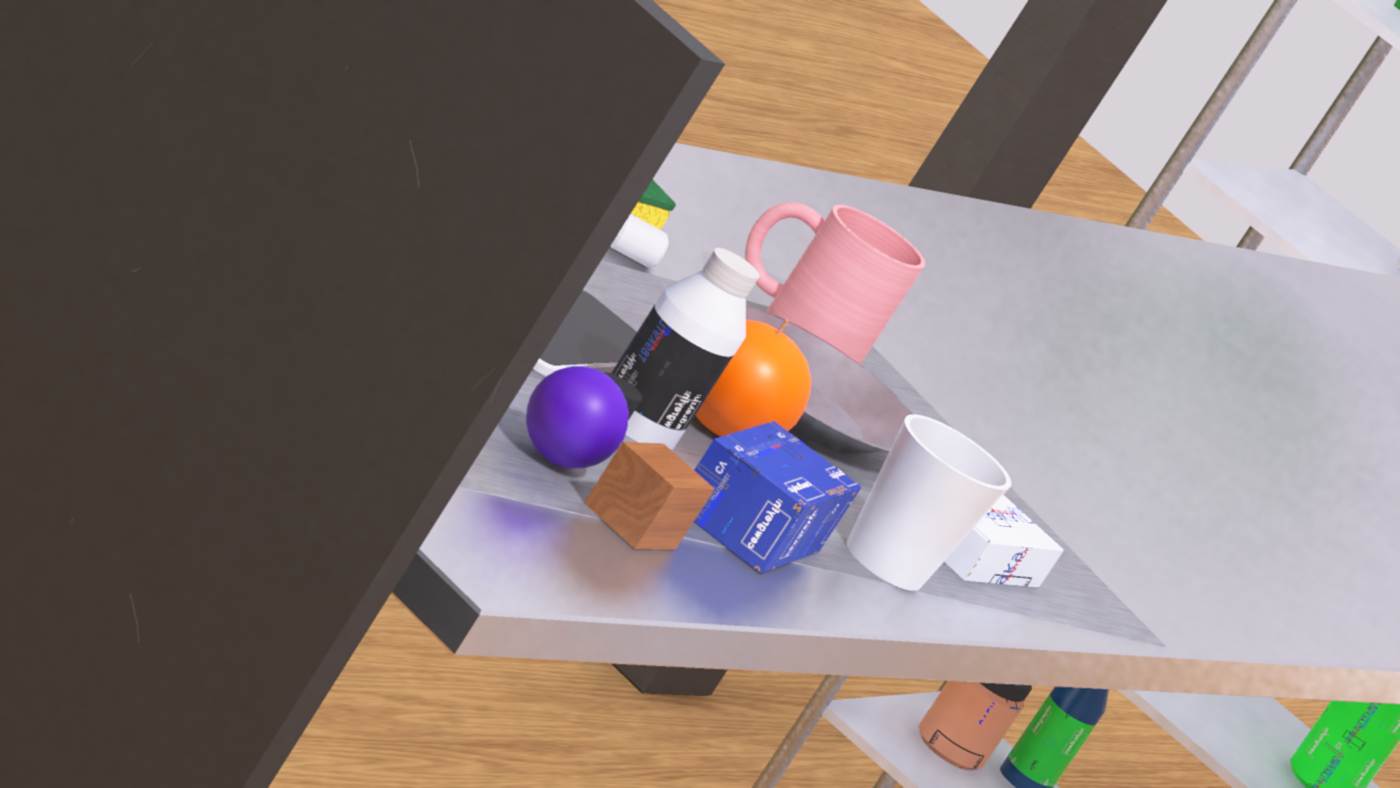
nearer to lens (the spot at pixel (652, 661) / the plug @ (641, 242)): spot at pixel (652, 661)
distance camera to the cup @ (924, 502) (centimeters): 320
the mug @ (839, 275) depth from viewpoint (centimeters): 348
